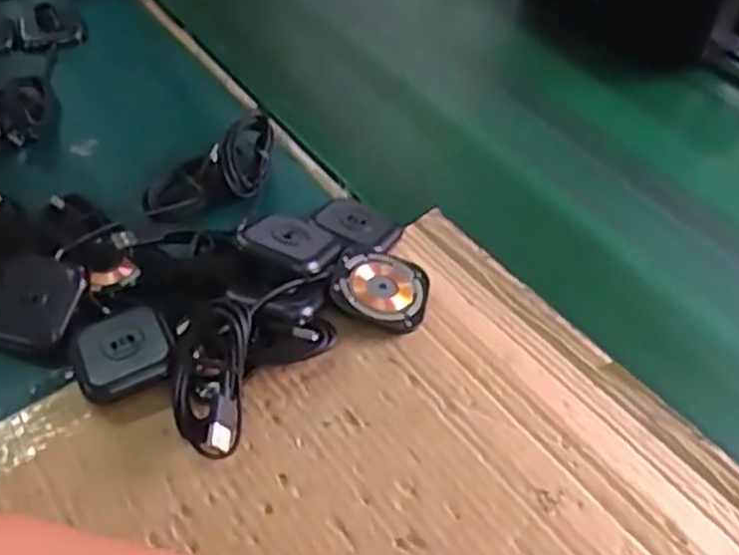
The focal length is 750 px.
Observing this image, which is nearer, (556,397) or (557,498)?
(557,498)

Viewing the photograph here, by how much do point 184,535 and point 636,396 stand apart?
0.268m

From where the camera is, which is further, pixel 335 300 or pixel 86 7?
pixel 86 7

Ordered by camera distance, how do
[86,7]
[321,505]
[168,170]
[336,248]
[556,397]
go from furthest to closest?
[86,7] → [168,170] → [336,248] → [556,397] → [321,505]

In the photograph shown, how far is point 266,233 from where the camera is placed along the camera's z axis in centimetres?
46.2

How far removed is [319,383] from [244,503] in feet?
0.269

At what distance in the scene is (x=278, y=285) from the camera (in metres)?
0.444

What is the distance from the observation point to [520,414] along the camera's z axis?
424mm

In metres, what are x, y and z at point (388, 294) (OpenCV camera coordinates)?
(0.012, 0.011, 0.465)

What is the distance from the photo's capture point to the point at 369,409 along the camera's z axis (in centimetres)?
42.1

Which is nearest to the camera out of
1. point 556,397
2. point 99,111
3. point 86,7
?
point 556,397

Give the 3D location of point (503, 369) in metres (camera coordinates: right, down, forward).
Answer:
(0.080, 0.055, 0.445)

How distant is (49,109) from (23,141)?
0.034 m

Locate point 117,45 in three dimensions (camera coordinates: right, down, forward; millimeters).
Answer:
(-235, -216, 701)

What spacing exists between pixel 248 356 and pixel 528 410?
0.532ft

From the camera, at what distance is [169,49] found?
685mm

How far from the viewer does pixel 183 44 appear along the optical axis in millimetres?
686

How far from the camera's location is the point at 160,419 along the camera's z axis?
418 mm

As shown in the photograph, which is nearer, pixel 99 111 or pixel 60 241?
pixel 60 241

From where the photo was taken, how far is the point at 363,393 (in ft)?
1.407

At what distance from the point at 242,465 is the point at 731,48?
58.3 centimetres

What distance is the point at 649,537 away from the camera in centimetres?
37.2

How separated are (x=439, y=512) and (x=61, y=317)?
24.9 centimetres
